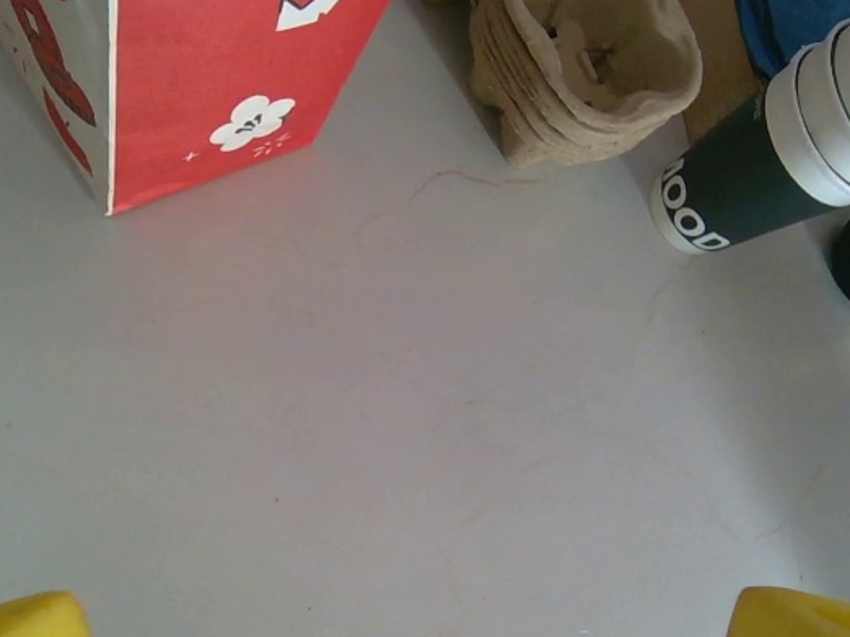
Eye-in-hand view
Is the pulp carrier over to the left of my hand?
Nope
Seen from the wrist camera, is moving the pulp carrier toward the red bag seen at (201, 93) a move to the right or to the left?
Left
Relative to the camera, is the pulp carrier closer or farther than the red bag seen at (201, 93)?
Farther
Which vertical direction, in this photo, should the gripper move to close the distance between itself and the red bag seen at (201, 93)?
Up
